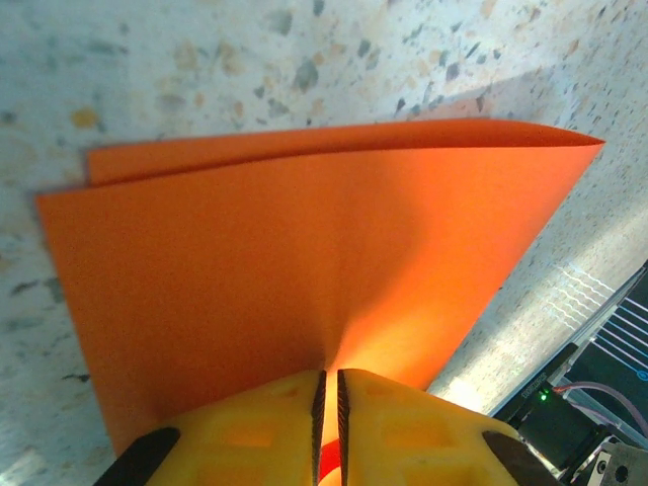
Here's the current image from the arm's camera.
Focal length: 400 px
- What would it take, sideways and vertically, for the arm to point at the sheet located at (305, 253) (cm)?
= left: 0.4, then up: 4.3
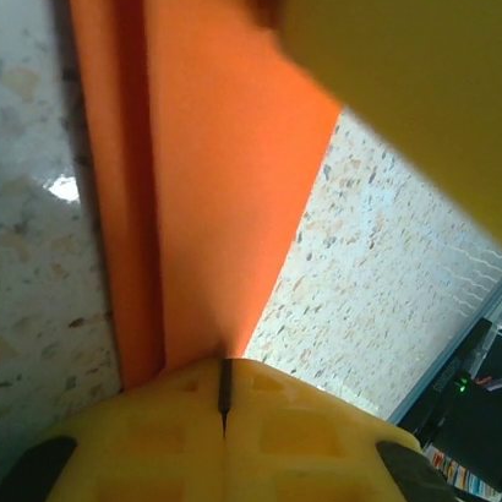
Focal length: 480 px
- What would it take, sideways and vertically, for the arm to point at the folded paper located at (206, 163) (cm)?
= left: 0.3, then up: 5.0
